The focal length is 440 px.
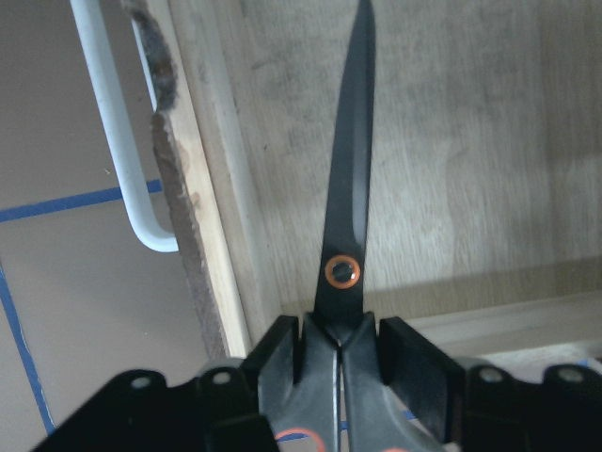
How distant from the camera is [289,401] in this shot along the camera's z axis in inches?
5.07

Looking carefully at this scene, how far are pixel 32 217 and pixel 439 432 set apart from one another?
1.180 feet

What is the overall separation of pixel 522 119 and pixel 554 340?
0.351 feet

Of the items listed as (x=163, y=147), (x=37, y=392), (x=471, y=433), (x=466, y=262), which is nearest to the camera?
(x=471, y=433)

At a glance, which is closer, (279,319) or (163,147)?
(279,319)

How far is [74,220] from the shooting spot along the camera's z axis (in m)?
0.354

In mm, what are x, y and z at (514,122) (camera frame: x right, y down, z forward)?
(102, -51, 219)

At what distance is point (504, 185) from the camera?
22.6 centimetres

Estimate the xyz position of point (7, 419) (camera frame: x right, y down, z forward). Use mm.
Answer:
(-267, 173, 387)

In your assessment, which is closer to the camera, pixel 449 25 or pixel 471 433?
pixel 471 433

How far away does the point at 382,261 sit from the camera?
9.42 inches

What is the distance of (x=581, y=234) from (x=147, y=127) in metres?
0.300

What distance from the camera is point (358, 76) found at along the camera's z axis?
127mm

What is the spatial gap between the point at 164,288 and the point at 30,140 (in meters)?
0.155

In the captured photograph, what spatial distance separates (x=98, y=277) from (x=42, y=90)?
152 mm

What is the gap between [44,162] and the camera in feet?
1.136

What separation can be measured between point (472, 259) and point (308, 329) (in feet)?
0.438

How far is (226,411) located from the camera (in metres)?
0.089

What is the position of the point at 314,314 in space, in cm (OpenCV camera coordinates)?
(0.2, 2.8, 13.8)

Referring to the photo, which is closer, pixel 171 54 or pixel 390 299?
pixel 171 54

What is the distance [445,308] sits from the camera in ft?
0.792

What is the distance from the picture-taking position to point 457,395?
10.3 cm

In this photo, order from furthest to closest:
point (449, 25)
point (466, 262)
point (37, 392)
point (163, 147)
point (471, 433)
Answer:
1. point (37, 392)
2. point (466, 262)
3. point (449, 25)
4. point (163, 147)
5. point (471, 433)
